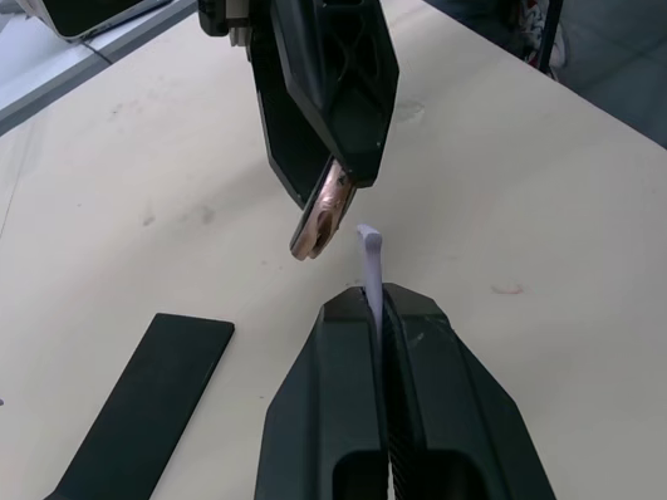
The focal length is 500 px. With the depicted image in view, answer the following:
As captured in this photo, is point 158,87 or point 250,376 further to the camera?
point 158,87

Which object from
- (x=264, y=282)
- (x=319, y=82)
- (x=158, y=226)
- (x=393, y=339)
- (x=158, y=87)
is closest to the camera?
(x=393, y=339)

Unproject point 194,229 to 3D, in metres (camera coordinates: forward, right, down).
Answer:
(0.313, -0.089, -0.013)

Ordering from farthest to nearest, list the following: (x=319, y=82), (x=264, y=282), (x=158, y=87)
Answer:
1. (x=158, y=87)
2. (x=264, y=282)
3. (x=319, y=82)

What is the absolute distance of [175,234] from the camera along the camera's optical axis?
318 mm

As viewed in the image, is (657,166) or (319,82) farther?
(657,166)

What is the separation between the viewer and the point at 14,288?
0.371 meters

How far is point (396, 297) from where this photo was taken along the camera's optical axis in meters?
0.085

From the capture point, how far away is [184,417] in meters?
0.217

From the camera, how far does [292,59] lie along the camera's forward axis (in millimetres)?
123

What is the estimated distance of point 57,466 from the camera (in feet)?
0.786

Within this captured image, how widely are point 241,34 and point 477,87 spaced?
0.158 m

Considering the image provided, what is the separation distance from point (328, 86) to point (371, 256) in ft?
0.175

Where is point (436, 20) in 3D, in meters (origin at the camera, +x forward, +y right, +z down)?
(0.349, 0.072, -0.162)

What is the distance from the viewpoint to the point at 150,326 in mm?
261

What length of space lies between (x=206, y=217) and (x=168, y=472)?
0.158m

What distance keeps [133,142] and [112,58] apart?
0.454 metres

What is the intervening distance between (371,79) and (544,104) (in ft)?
0.538

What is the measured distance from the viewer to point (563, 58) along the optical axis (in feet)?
3.334

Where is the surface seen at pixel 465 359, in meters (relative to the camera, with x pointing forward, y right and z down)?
(0.071, 0.019, 0.016)

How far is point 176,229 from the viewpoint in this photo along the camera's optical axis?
0.322 m

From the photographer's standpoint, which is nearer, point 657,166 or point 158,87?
point 657,166

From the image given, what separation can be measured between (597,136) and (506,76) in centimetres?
7.4
